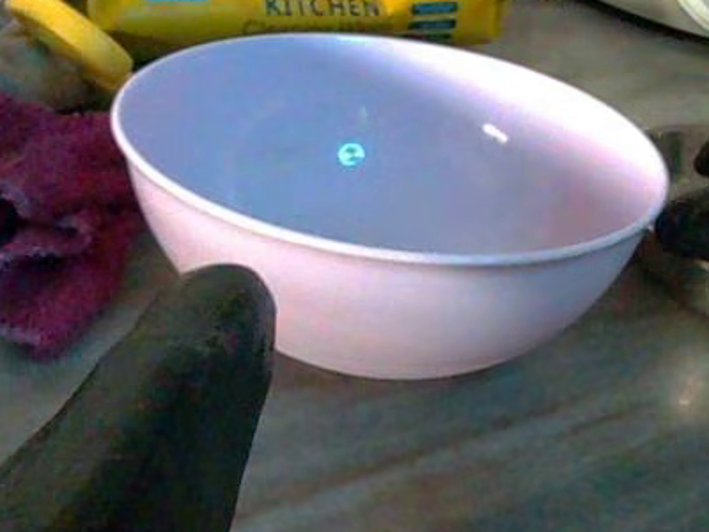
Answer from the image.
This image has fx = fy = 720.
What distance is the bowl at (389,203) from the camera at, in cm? 23.8 centimetres.
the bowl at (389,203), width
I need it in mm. 109 millimetres.
